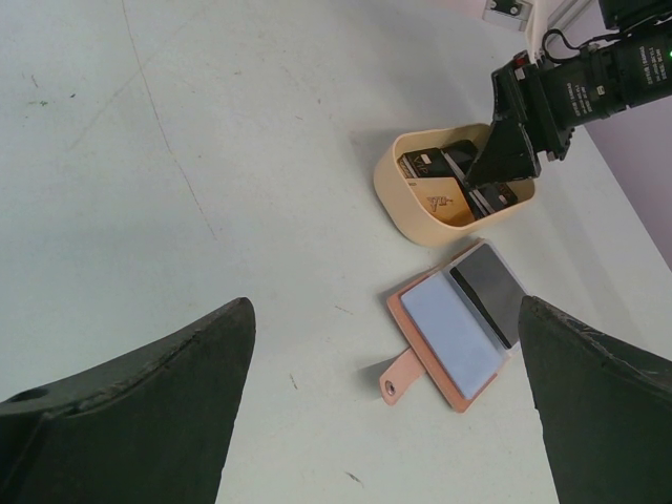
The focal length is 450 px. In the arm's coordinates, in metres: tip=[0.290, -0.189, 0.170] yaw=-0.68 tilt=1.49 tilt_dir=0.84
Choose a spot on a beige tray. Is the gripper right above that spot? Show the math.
Beige tray: pixel (426, 231)
Where the gripper would land: (244, 417)
Gap right in the picture ~ 0.116 m
Gap up in the picture ~ 0.160 m
Picture right, in the arm's axes = (cos(yaw), sin(yaw)) = (cos(-0.68), sin(-0.68)) = (0.778, -0.629)
Picture up, in the arm's axes = (-sin(yaw), cos(yaw)) = (0.629, 0.778)
Move = gap right * picture right + gap up * picture up = 0.116 * (0.778, -0.629) + 0.160 * (0.629, 0.778) = (0.191, 0.052) m
Goal = tip + move = (0.290, -0.189) + (0.191, 0.052) = (0.481, -0.137) m
Distance to move = sqrt(0.191**2 + 0.052**2) = 0.198 m
Lined up (within 0.02 m)? 0.198 >= 0.02, so no
